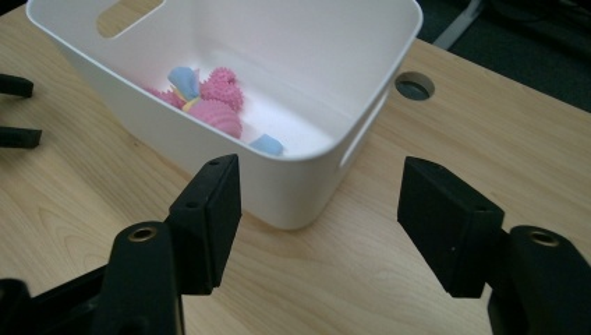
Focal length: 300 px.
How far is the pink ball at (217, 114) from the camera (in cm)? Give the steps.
Actual span: about 5.2 cm
Edge pixels: (195, 103), (241, 126)
Span in the image = sqrt((241 - 195)^2 + (126 - 103)^2) = 51 px
Depth = focal length * actual span / span in the image = 300 * 5.2 / 51 = 30.6 cm
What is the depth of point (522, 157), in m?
0.335
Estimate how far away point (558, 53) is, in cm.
138.6
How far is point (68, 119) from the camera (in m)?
0.352
